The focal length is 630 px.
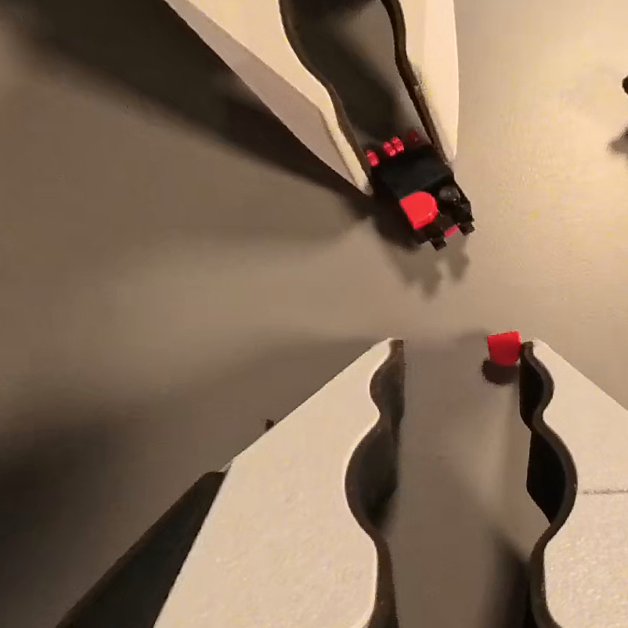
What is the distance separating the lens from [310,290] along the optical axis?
0.566ft

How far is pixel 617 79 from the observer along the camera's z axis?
0.174m

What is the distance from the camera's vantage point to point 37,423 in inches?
7.02

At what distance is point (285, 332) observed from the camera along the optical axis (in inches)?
6.66

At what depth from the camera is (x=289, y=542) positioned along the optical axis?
0.083 meters

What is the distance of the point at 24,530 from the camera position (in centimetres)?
16.6

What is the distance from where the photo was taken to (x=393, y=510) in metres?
0.141

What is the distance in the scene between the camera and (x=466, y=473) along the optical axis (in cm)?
14.0

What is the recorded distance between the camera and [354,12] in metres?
0.210
